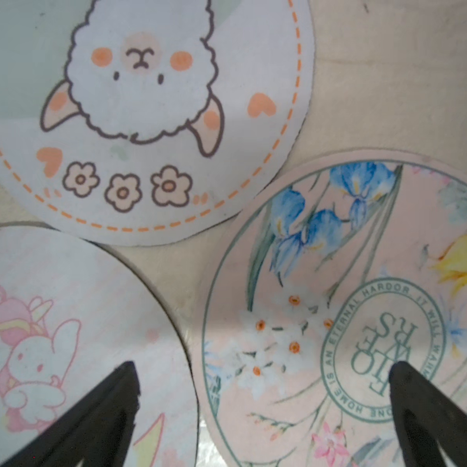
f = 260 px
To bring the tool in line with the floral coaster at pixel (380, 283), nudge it right.
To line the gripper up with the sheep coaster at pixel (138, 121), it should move 6.6 centimeters left and 7.5 centimeters up.
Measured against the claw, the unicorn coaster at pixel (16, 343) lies left.
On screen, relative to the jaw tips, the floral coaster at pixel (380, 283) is higher.
